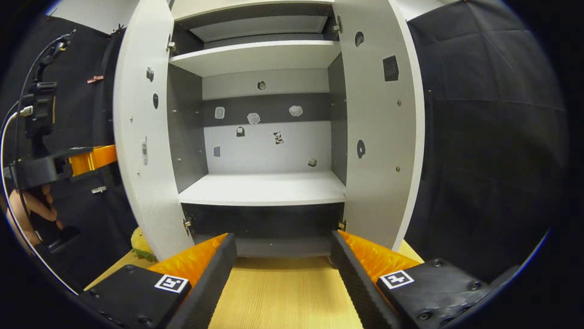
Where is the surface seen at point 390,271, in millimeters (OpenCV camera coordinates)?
(57, 71, 85)

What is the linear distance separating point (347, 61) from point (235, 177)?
584mm

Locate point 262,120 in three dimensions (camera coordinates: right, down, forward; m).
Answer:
(-0.111, -0.191, 0.722)

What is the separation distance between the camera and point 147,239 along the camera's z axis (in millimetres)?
331

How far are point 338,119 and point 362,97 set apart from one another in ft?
0.904

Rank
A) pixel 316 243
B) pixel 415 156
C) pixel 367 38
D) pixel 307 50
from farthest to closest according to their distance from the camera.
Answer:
pixel 316 243 → pixel 307 50 → pixel 367 38 → pixel 415 156

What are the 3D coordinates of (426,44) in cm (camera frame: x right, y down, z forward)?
(80.3, -75.1, 71.1)

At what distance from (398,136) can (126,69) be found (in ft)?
1.634

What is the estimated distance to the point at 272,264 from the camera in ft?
1.988

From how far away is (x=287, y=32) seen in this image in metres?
0.600

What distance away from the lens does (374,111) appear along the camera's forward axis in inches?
11.65

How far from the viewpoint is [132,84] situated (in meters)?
0.266

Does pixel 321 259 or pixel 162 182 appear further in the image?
pixel 321 259

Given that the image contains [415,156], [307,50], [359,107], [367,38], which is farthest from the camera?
[307,50]

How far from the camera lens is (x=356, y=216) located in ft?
1.309

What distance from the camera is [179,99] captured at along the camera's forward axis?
496 mm

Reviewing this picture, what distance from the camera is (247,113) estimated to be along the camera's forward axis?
0.713 m

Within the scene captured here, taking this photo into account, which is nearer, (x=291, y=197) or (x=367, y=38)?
(x=367, y=38)

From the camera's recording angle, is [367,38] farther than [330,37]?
No

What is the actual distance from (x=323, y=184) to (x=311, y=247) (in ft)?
0.774

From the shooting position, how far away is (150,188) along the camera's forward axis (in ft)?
1.185

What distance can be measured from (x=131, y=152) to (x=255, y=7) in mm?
536

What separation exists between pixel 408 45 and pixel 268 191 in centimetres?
52.7
